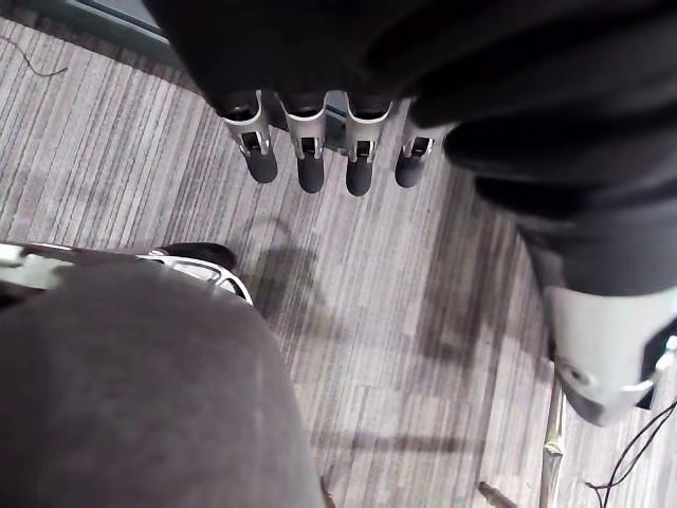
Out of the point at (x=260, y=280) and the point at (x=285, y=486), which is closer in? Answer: the point at (x=285, y=486)
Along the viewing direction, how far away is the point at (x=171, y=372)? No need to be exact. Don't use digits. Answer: ten centimetres
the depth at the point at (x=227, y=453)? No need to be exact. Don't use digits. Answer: nine centimetres
